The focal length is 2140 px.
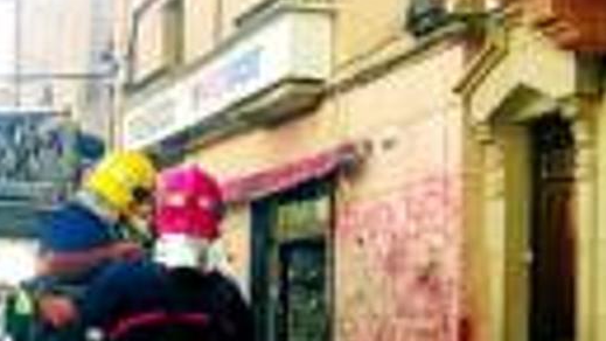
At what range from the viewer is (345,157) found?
2003cm

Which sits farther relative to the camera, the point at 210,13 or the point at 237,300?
the point at 210,13

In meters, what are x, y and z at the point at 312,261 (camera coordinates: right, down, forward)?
(0.10, 0.95, 22.37)

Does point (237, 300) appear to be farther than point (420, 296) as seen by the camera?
No

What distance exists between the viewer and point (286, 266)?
76.3 ft

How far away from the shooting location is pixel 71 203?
870 cm

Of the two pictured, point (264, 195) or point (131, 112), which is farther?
point (131, 112)

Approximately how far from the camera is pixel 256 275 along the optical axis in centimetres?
2402

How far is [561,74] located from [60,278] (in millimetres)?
6929

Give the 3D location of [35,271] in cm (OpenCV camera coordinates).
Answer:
(-120, 45, 961)

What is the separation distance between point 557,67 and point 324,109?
661cm

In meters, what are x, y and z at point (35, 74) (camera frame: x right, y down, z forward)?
(-4.86, -1.75, 38.88)

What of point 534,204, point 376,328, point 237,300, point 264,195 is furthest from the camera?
point 264,195

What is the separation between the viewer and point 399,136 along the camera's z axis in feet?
60.9

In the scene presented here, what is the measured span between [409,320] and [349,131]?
2835mm

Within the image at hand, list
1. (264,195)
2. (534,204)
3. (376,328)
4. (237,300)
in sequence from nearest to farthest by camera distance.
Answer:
(237,300) → (534,204) → (376,328) → (264,195)

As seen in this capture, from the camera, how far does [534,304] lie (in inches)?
634

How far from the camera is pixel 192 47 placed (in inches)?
1071

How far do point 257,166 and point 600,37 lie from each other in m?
10.6

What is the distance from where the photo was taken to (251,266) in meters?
24.2

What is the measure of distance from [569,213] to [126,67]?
660 inches

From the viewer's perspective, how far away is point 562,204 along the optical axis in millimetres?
15689

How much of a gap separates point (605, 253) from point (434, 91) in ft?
12.2
